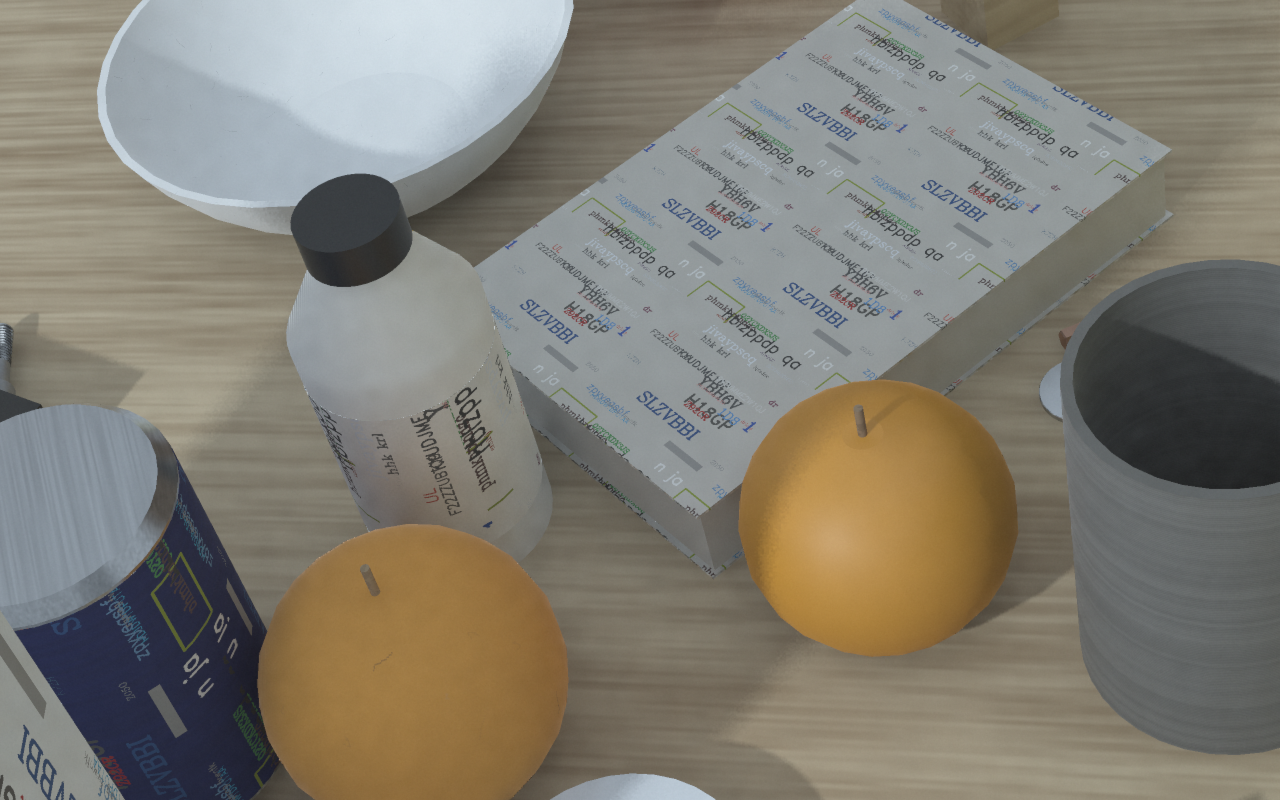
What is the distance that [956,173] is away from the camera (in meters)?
0.712

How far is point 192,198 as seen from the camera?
739 millimetres

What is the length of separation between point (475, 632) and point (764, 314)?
0.161m

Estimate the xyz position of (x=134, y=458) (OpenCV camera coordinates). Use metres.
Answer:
(-0.129, 0.015, 0.580)

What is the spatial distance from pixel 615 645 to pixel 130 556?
152mm

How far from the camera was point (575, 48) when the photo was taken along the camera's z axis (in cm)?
83.6

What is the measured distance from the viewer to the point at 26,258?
32.10 inches

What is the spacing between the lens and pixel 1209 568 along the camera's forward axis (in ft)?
1.748

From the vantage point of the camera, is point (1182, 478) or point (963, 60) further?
point (963, 60)

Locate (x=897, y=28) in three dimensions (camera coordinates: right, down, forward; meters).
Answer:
(0.087, -0.125, 0.765)

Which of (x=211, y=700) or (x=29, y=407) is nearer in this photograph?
(x=211, y=700)

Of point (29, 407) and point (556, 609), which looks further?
point (29, 407)

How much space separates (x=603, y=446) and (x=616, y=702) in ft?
0.264

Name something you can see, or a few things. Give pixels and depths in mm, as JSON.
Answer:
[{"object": "bottle", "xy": [411, 373], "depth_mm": 610}]

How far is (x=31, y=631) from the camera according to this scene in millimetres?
556

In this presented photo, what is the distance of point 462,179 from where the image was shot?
75.2cm

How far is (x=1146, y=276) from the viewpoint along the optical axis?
0.563 m

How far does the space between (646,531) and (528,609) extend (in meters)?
0.092
